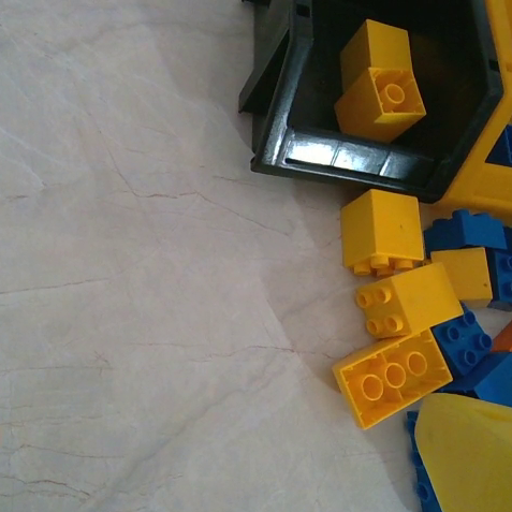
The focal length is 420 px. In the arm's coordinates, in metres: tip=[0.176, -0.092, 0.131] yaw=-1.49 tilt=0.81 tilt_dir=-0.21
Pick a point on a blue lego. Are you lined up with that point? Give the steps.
Blue lego: pixel (500, 380)
Spot straight below the gripper: (131, 405)
Offset right in the picture: about 0.192 m
Offset up in the picture: about 0.010 m
Picture right, in the arm's axes = (cos(yaw), sin(yaw)) = (cos(-1.49), sin(-1.49)) = (0.081, -0.997)
Picture up, in the arm's axes = (-sin(yaw), cos(yaw)) = (0.997, 0.081)
Move = offset right * picture right + offset up * picture up = 0.192 * (0.081, -0.997) + 0.010 * (0.997, 0.081) = (0.026, -0.191) m
Target = tip + move = (0.176, -0.092) + (0.026, -0.191) = (0.202, -0.283) m
Length of the move = sqrt(0.026^2 + (-0.191)^2) = 0.193 m
Lined up (within 0.02 m)? 0.193 >= 0.02, so no
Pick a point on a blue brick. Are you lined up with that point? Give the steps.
Blue brick: pixel (467, 230)
Spot straight below the gripper: (131, 405)
Offset right in the picture: about 0.190 m
Offset up in the picture: about 0.097 m
Picture right, in the arm's axes = (cos(yaw), sin(yaw)) = (cos(-1.49), sin(-1.49)) = (0.081, -0.997)
Picture up, in the arm's axes = (-sin(yaw), cos(yaw)) = (0.997, 0.081)
Move = offset right * picture right + offset up * picture up = 0.190 * (0.081, -0.997) + 0.097 * (0.997, 0.081) = (0.112, -0.182) m
Target = tip + move = (0.176, -0.092) + (0.112, -0.182) = (0.288, -0.274) m
Length of the move = sqrt(0.112^2 + (-0.182)^2) = 0.214 m
Lined up (within 0.02 m)? 0.214 >= 0.02, so no
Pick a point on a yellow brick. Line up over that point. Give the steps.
Yellow brick: pixel (381, 222)
Spot straight below the gripper: (131, 405)
Offset right in the picture: about 0.128 m
Offset up in the picture: about 0.095 m
Picture right, in the arm's axes = (cos(yaw), sin(yaw)) = (cos(-1.49), sin(-1.49)) = (0.081, -0.997)
Picture up, in the arm's axes = (-sin(yaw), cos(yaw)) = (0.997, 0.081)
Move = offset right * picture right + offset up * picture up = 0.128 * (0.081, -0.997) + 0.095 * (0.997, 0.081) = (0.105, -0.120) m
Target = tip + move = (0.176, -0.092) + (0.105, -0.120) = (0.281, -0.212) m
Length of the move = sqrt(0.105^2 + (-0.120)^2) = 0.159 m
Lined up to begin with (within 0.02 m)? 0.159 >= 0.02, so no
